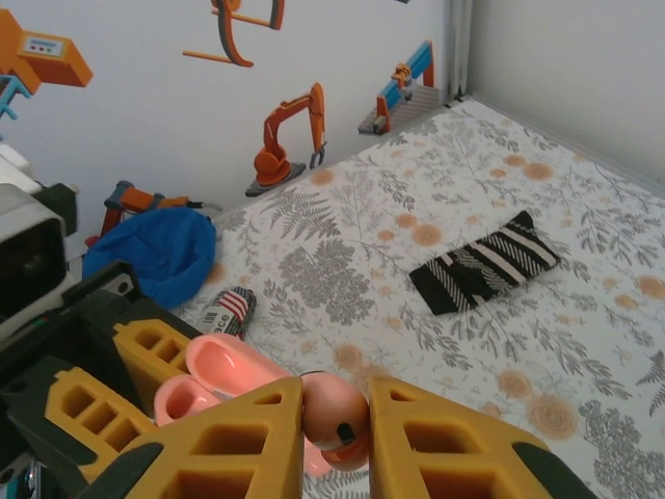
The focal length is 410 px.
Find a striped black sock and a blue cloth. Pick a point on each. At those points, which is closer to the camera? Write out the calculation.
Striped black sock: pixel (460, 280), depth ≈ 49.3 cm
Blue cloth: pixel (167, 243), depth ≈ 61.4 cm
Comparison: 49.3 < 61.4
Closer: striped black sock
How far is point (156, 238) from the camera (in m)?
0.63
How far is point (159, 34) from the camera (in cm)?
53.6
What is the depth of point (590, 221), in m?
0.52
